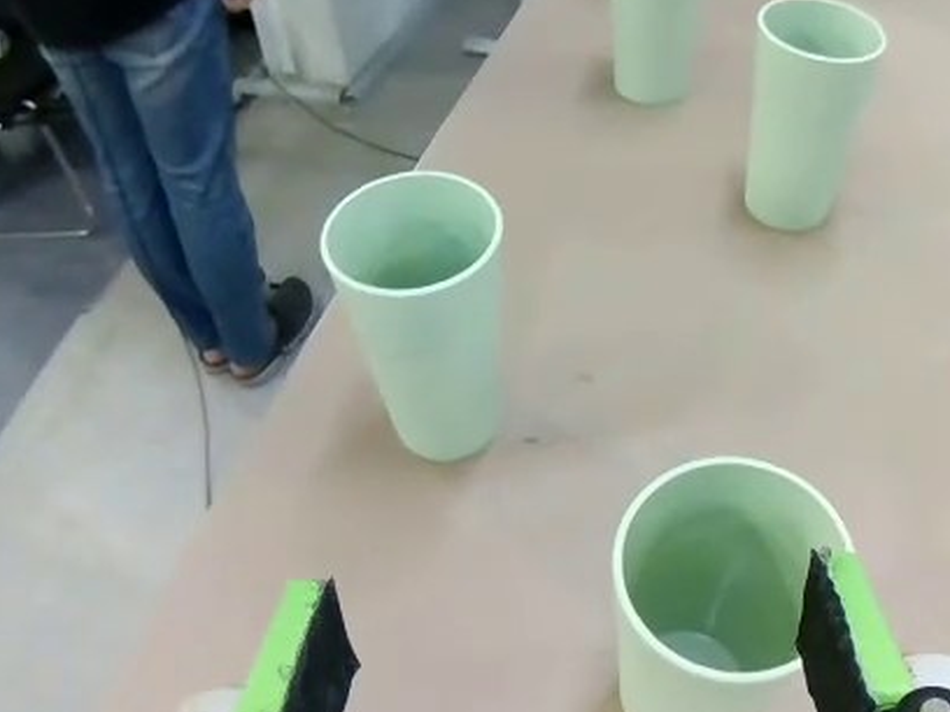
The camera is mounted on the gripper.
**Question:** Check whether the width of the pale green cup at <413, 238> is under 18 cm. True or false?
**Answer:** True

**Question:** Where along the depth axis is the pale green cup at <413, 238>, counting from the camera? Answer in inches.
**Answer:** 17.5 in

